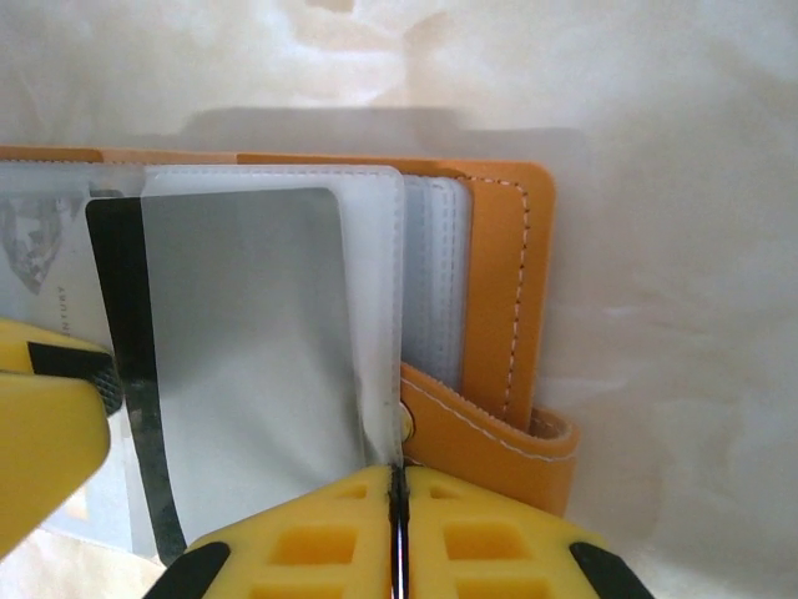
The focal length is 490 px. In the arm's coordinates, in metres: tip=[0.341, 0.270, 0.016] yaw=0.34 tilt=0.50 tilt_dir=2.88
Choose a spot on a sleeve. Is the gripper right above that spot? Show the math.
Sleeve: pixel (374, 200)
Spot straight below the gripper: (415, 474)
Gap right in the image ≈ 0.000 m
Gap up in the image ≈ 0.054 m
Image right, in the arm's axes = (cos(yaw), sin(yaw)) = (cos(0.34), sin(0.34)) = (0.943, 0.333)
Image up, in the arm's axes = (-sin(yaw), cos(yaw)) = (-0.333, 0.943)
Move = gap right × image right + gap up × image up = 0.000 × (0.943, 0.333) + 0.054 × (-0.333, 0.943) = (-0.018, 0.051) m
Target = tip + move = (0.341, 0.270) + (-0.018, 0.051) = (0.323, 0.321) m
Length of the move = √((-0.018)² + 0.051²) = 0.054 m
Lined up (within 0.02 m)? 0.054 ≥ 0.02, so no
